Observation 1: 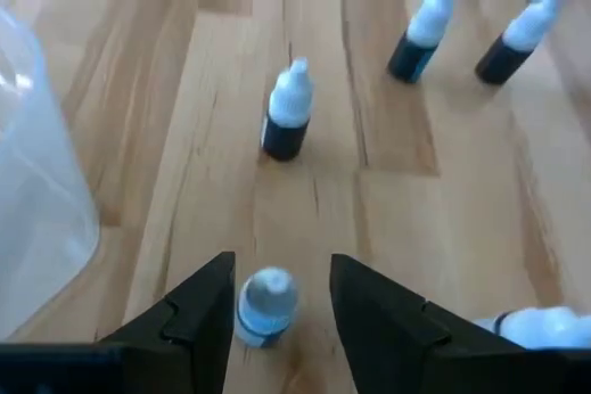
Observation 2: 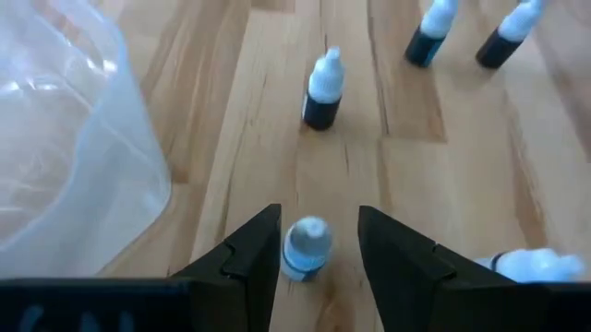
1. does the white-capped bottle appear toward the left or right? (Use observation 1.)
right
